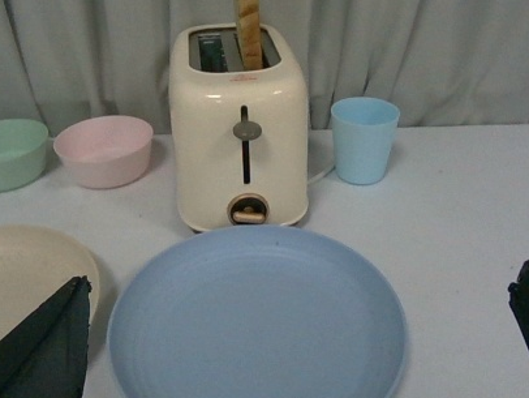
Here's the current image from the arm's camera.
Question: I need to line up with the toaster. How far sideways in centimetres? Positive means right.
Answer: -0.8

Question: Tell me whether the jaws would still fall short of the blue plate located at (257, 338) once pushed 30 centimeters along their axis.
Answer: No.

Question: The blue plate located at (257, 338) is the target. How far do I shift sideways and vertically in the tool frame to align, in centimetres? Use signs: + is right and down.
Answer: (0.6, 25.4)

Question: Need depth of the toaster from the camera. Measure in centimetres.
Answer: 44.8

